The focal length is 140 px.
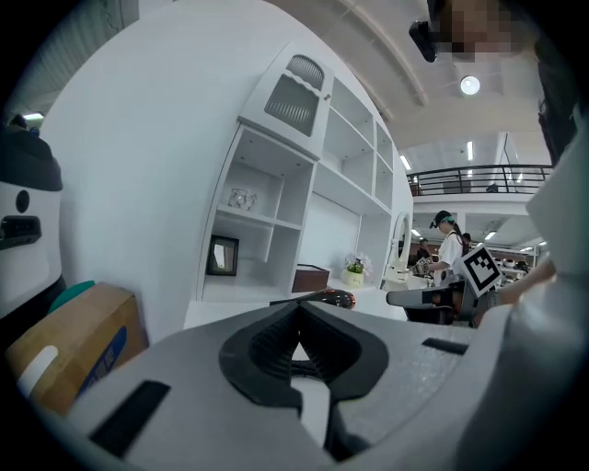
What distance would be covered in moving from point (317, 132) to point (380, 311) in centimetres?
73.5

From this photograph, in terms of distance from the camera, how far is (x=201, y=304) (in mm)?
290

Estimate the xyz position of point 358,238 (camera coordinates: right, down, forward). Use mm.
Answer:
(487, 31, 1034)

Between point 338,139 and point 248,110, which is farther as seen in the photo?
point 338,139

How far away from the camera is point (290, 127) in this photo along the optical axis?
38.3 cm

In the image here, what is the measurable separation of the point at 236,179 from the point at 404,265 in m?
2.28

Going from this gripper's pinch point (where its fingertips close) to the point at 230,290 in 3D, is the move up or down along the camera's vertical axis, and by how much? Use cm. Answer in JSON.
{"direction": "down", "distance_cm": 12.8}

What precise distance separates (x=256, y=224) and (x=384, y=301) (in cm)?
73.2

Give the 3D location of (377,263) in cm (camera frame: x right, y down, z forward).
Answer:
(56.1, 19.8, 86.8)

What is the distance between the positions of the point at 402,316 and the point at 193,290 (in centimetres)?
72.2

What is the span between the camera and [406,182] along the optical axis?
1.82m

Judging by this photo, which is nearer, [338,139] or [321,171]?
[321,171]

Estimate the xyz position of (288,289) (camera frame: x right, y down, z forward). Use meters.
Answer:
(-0.025, 0.183, 0.447)

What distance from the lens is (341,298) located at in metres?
0.35

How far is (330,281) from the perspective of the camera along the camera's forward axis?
2.546 feet

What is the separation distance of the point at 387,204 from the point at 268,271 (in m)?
0.89

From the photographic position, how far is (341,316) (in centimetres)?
8.2

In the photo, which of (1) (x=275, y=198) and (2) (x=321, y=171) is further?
(1) (x=275, y=198)

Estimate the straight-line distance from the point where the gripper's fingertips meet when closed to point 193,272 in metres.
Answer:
0.34

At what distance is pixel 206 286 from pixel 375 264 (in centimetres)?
97.2

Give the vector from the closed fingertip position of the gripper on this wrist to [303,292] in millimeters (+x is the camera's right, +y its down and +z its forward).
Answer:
(22, 189, 453)

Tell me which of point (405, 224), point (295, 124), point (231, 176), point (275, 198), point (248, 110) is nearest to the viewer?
point (248, 110)

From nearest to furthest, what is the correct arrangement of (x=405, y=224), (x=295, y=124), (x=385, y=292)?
(x=295, y=124), (x=385, y=292), (x=405, y=224)

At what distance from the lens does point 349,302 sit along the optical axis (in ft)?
1.16

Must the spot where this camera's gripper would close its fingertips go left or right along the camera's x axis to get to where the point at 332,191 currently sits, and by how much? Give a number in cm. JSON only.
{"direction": "right", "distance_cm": 19.0}

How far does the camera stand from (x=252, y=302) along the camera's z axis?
0.38 m

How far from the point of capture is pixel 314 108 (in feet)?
1.42
